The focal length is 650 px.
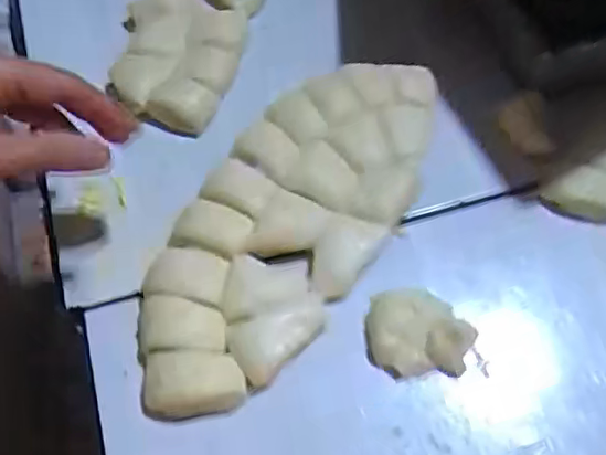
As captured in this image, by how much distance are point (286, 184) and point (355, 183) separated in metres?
0.045

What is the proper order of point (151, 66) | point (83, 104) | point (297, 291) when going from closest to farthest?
point (83, 104), point (297, 291), point (151, 66)

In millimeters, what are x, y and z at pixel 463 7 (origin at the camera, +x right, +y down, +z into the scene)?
(118, -162, 474)

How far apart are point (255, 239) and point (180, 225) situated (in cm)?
4.8

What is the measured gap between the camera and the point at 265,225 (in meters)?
0.410

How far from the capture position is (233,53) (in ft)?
1.585

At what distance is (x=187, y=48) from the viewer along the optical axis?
0.481 m

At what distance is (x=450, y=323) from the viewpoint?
37.8 cm

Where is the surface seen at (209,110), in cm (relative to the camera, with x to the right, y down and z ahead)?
(-6.6, -8.2, 45.8)

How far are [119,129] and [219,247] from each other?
0.091m

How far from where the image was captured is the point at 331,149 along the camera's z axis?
43.1 centimetres

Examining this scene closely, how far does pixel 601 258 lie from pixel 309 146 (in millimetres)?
202

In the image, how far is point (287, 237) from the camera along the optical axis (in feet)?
1.349

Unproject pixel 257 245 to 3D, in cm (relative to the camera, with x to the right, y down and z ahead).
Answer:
(-2.8, 1.1, 40.5)

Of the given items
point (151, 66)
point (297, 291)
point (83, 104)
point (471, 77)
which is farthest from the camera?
point (471, 77)

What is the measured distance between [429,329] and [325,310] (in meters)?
0.064

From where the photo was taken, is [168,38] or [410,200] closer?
[410,200]

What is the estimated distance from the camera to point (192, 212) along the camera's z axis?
0.413 meters

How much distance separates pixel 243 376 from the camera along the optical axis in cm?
36.8

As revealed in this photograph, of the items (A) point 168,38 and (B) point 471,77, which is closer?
(A) point 168,38

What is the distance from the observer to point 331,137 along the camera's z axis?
0.434m

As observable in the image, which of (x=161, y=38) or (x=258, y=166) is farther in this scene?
(x=161, y=38)

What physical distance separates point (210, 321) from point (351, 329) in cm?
8.4
